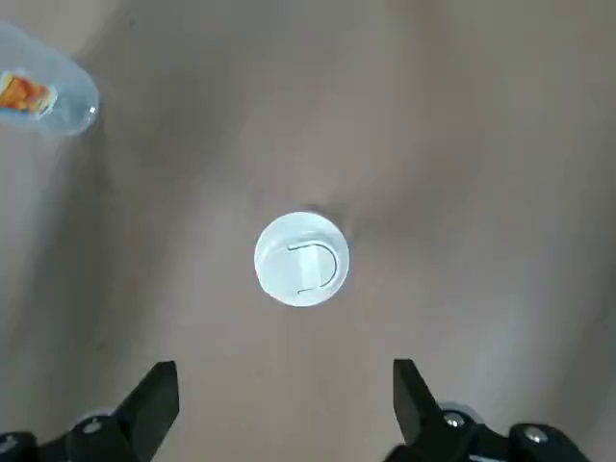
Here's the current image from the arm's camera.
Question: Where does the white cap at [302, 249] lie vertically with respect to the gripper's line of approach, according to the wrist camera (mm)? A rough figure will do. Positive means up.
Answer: 40

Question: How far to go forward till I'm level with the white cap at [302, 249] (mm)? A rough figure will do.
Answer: 51

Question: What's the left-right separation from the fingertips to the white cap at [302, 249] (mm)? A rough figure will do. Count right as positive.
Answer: 5

